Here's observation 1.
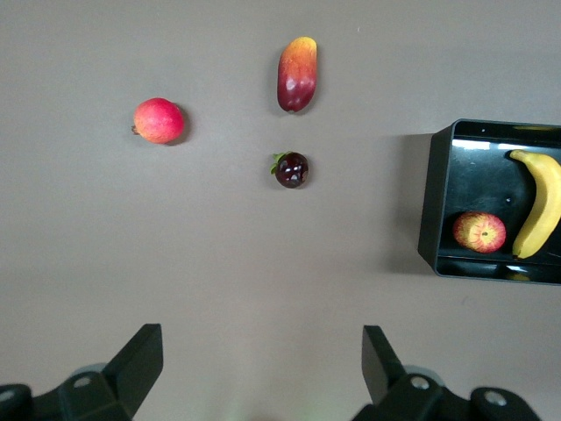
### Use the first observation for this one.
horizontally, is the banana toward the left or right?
right

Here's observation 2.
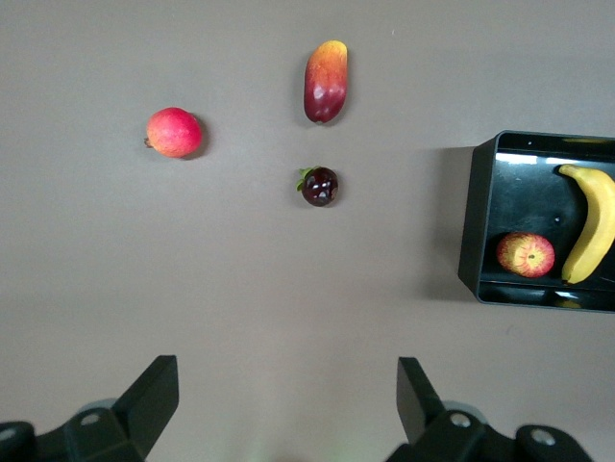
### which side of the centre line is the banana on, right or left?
right

